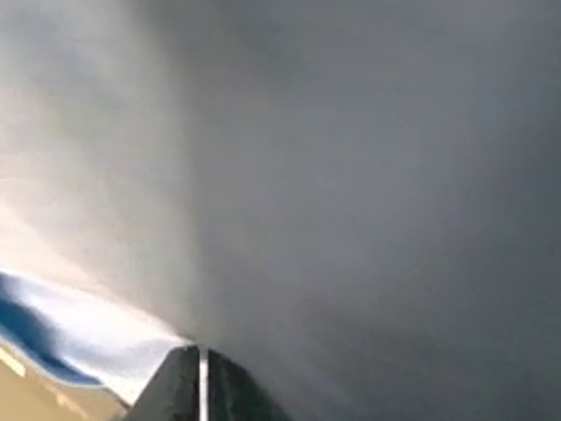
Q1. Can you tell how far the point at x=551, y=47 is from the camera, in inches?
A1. 3.2 inches from the camera.

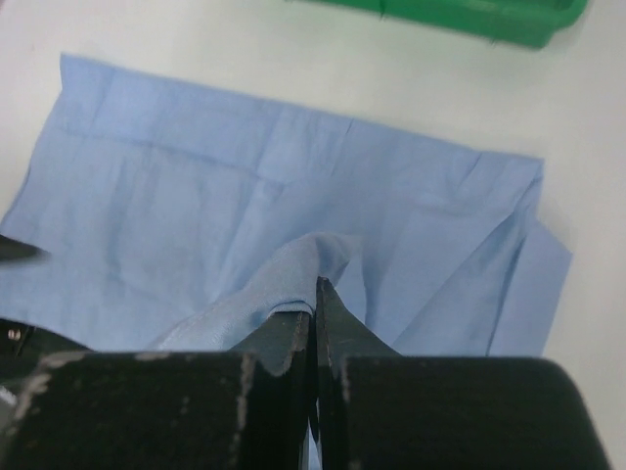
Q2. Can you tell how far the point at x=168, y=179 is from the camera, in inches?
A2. 18.5 inches from the camera.

